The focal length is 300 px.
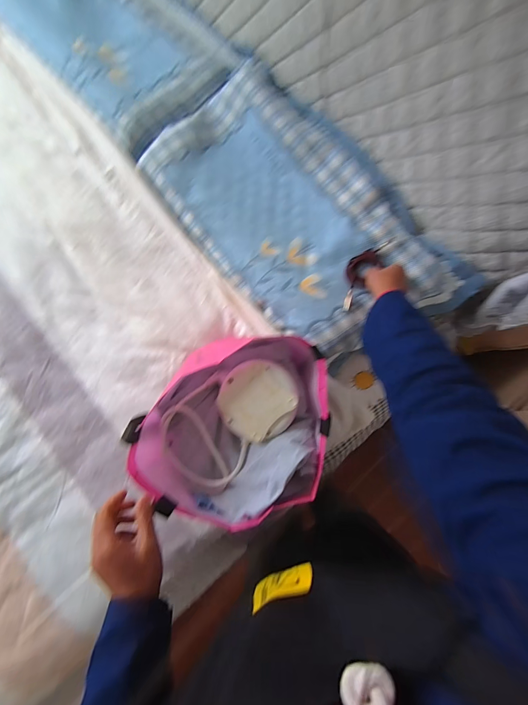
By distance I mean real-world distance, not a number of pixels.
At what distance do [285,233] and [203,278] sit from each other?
199 mm

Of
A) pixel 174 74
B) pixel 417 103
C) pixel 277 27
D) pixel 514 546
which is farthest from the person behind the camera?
pixel 174 74

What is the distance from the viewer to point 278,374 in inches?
17.50

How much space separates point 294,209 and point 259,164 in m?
0.126

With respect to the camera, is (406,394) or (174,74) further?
(174,74)

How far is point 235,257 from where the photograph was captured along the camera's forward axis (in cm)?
61.7

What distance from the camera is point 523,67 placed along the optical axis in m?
0.384

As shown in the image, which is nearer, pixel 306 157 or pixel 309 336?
pixel 309 336

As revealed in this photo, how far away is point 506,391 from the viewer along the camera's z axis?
762mm

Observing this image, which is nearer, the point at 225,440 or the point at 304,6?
the point at 225,440

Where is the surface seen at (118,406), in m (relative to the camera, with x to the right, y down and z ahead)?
(-0.312, 0.115, 0.646)

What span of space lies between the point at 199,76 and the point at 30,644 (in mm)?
1239

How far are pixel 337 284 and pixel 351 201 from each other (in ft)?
0.575

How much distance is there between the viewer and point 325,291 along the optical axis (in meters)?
0.582

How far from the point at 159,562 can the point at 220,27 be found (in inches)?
40.93

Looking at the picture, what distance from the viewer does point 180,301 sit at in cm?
66.8

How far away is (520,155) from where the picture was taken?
0.435 m

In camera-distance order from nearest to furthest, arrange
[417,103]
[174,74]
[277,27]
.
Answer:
[417,103], [277,27], [174,74]

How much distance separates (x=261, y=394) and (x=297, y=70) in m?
0.643

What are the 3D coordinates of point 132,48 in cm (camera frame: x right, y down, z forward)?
(-30.2, -69.6, 69.2)

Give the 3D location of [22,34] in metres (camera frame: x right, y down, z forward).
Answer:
(-0.555, -0.729, 0.693)

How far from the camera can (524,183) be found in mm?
449

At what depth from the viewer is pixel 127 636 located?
31.5 cm
